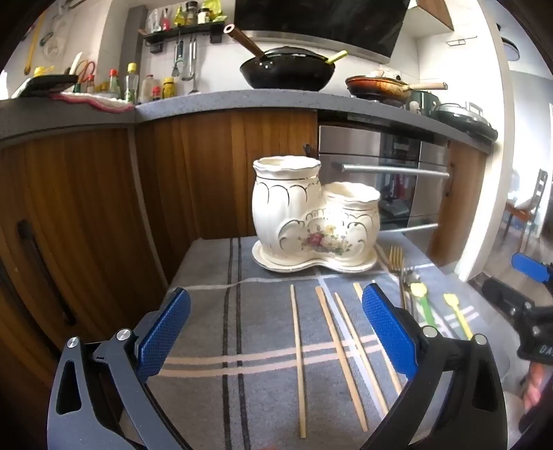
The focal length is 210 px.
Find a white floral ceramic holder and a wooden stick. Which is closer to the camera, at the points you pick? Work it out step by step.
White floral ceramic holder: at (306, 222), depth ≈ 25.1 cm
Wooden stick: at (342, 358), depth ≈ 17.6 cm
Compare the depths: 17.6 < 25.1
Closer to the camera: wooden stick
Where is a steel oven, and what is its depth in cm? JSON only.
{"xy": [408, 171], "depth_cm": 55.6}
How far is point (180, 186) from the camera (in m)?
0.493
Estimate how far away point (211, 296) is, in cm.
25.7
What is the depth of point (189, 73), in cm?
75.2
